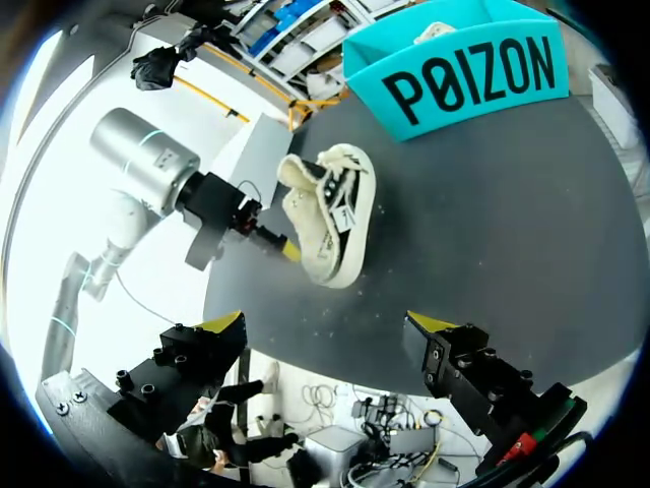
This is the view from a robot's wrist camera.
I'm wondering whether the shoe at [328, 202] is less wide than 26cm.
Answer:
Yes
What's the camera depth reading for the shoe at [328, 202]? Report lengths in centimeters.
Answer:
It's roughly 29.4cm from the lens.
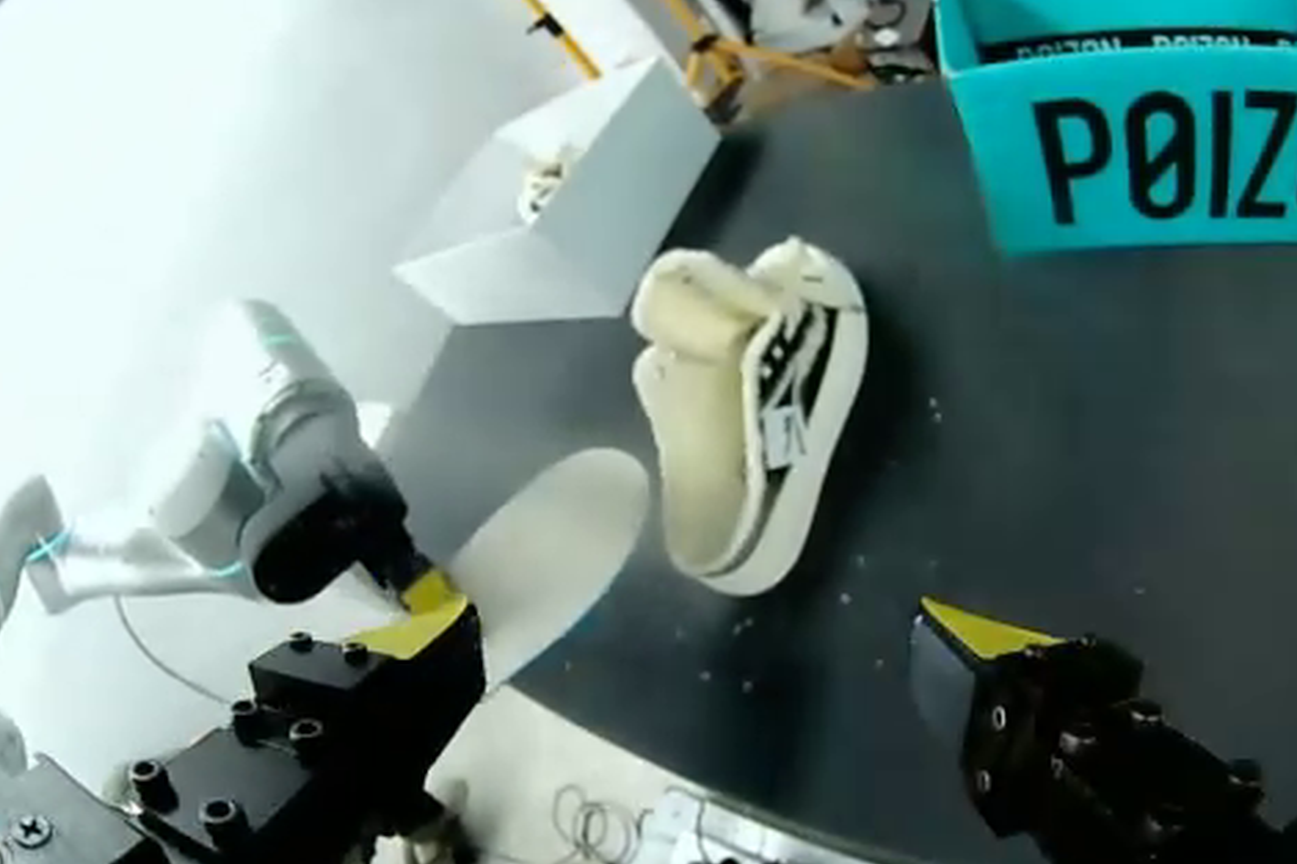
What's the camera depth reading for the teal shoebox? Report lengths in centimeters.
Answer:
It's roughly 20.7cm from the lens.
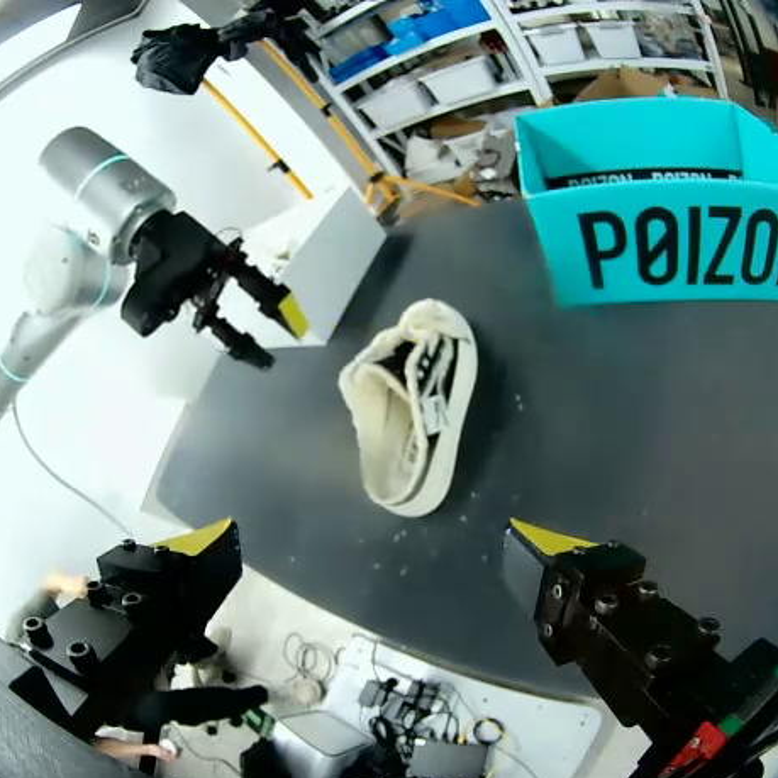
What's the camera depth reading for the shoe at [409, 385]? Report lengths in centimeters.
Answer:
It's roughly 33.0cm from the lens.
